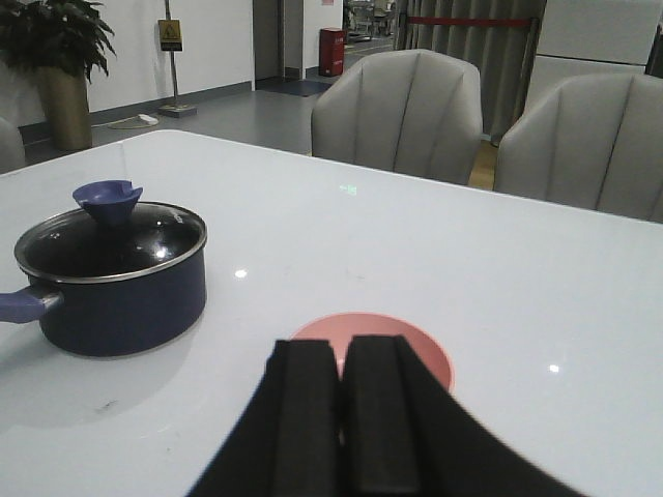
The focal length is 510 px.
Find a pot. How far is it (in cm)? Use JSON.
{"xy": [114, 266], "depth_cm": 45.1}
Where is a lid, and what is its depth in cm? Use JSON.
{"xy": [67, 249], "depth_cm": 47.0}
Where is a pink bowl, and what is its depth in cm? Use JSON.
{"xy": [337, 328], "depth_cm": 45.0}
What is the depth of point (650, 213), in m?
1.153
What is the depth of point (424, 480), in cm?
7.5
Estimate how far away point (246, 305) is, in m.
0.562
